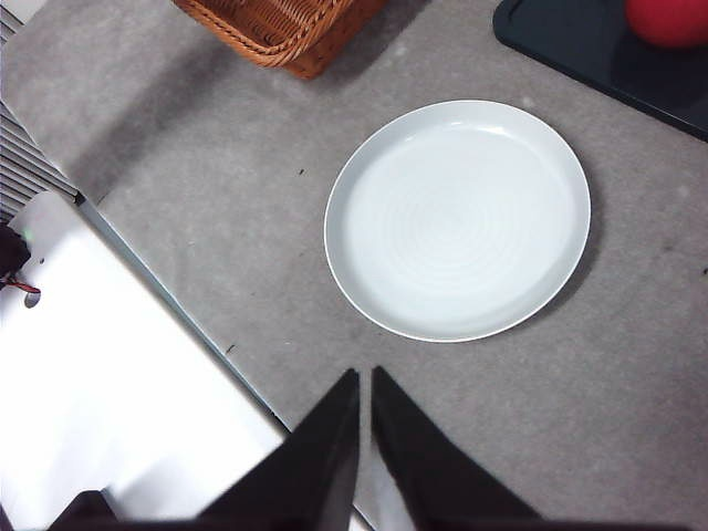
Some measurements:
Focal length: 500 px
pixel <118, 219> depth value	47.6 centimetres
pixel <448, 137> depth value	38.8 centimetres
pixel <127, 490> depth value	37.6 centimetres
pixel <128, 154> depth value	50.2 centimetres
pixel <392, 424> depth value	9.2 centimetres
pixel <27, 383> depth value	44.3 centimetres
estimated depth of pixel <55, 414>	42.1 centimetres
